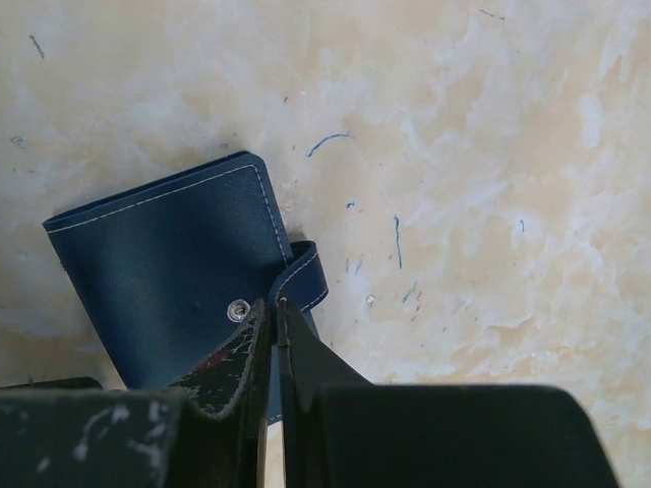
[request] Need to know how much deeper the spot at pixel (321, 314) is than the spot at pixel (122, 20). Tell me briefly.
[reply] 0.054m more distance.
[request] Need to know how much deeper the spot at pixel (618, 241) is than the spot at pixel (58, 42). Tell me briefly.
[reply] 0.110m more distance.
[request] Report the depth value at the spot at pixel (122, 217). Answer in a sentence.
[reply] The spot at pixel (122, 217) sits about 0.142m away.
